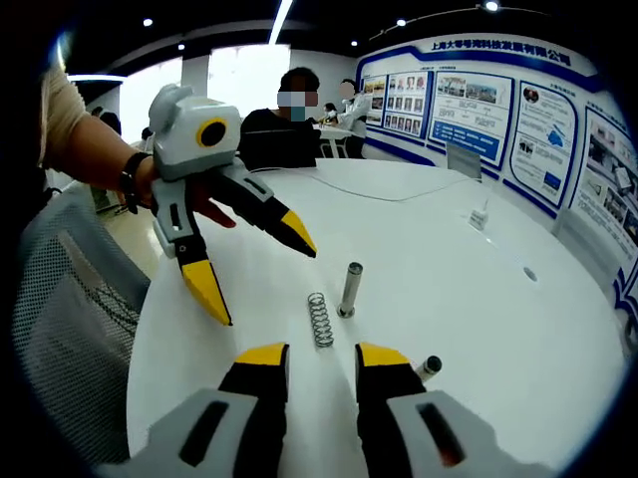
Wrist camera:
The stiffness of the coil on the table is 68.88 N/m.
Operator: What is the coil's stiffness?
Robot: The coil's stiffness is 68.88 N/m.
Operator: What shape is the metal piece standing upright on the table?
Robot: Cylindrical
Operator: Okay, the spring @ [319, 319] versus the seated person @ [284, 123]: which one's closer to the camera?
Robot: The spring
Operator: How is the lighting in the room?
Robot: Bright, with overexposed windows
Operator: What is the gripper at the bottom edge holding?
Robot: Nothing
